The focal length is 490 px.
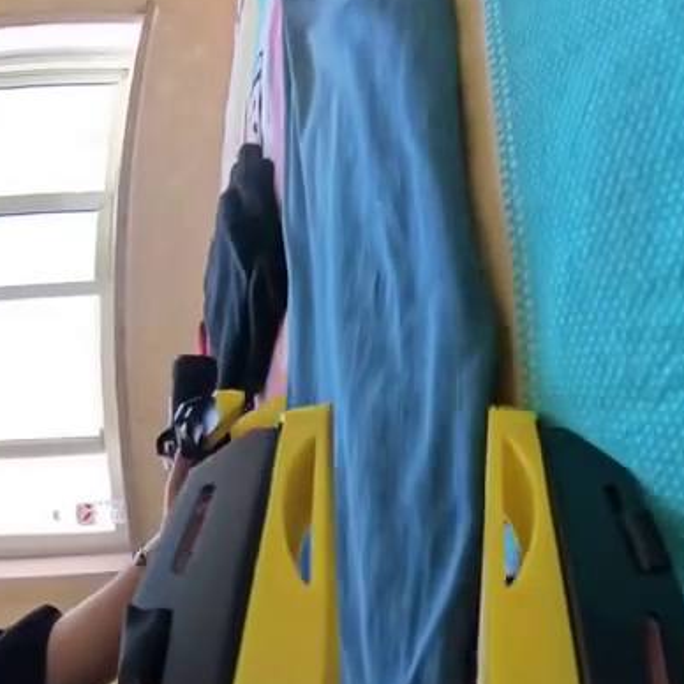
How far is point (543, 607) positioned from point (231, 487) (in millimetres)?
61

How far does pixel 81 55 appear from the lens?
1520 mm

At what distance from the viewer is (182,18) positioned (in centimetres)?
143.3

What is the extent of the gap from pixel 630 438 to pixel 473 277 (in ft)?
0.220

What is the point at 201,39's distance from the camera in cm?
145.0

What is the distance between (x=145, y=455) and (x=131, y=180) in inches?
31.93

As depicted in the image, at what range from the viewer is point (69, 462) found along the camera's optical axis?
1.506 meters

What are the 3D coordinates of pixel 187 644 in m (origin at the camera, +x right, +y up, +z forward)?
(-0.025, -0.045, 0.064)

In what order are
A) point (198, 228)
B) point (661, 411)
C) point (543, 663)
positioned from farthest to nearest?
point (198, 228) → point (661, 411) → point (543, 663)

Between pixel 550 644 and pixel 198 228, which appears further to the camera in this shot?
pixel 198 228

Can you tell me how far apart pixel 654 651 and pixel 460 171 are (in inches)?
5.47

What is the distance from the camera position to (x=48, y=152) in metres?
1.576

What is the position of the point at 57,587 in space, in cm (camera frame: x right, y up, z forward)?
(-93.1, -73.2, 130.5)

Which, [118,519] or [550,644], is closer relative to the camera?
[550,644]

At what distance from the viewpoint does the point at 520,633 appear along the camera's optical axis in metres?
0.061

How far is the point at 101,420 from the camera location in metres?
1.548

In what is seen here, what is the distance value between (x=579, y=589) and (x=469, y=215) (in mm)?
113

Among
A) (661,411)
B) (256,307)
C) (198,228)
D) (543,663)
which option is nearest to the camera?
(543,663)

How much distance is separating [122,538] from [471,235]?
164.0 centimetres

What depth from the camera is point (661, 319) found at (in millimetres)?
85

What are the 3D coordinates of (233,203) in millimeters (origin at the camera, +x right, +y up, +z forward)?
(-119, 152, 532)

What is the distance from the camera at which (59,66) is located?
1.530 meters

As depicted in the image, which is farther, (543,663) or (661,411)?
(661,411)
